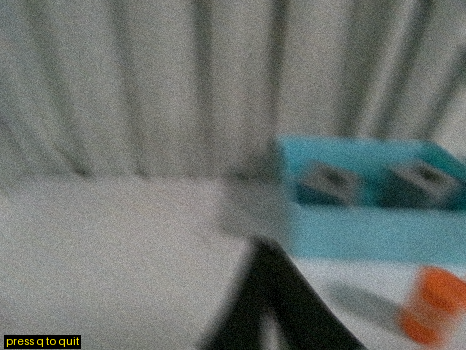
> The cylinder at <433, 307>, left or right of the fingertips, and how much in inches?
right 8.1 inches
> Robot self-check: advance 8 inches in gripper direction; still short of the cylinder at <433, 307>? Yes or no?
no
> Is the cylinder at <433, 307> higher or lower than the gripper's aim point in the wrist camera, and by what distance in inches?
down 7.9 inches
